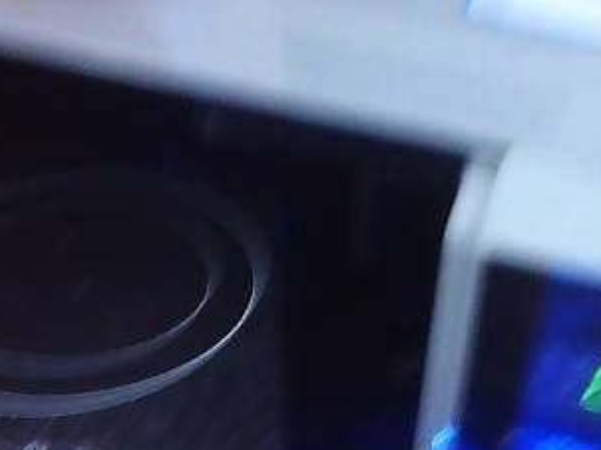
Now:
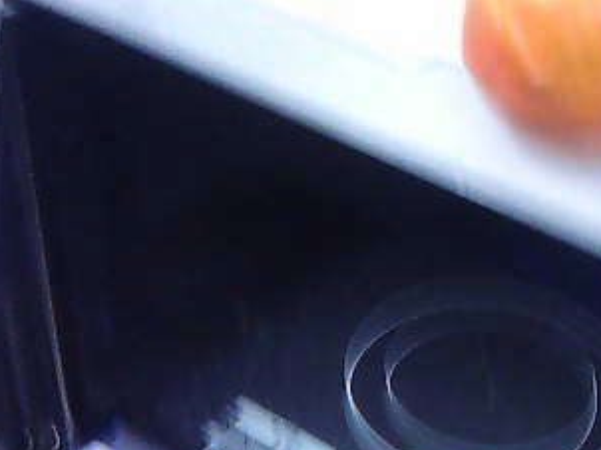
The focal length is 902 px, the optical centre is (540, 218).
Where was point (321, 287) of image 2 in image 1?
out of view
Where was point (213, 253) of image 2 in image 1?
out of view
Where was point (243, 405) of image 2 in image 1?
out of view
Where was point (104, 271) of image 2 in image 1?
out of view
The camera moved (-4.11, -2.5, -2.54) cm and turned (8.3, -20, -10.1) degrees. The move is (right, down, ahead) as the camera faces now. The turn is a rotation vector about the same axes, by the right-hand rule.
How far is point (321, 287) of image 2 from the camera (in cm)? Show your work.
Match in image 1: out of view, so can't triangulate
Depth by eye ~ 55.4 cm
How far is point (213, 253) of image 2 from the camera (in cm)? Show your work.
Match in image 1: out of view, so can't triangulate
Depth by eye ~ 48.7 cm
